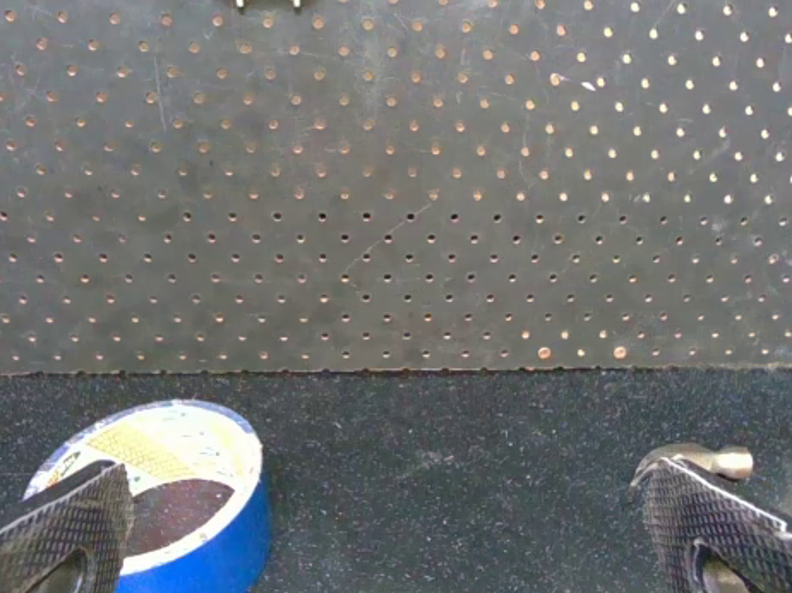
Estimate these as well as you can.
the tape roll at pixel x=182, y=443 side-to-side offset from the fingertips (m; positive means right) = -0.10
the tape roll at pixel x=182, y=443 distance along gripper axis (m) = 0.13
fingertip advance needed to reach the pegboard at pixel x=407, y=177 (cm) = 24
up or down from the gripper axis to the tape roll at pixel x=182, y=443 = down
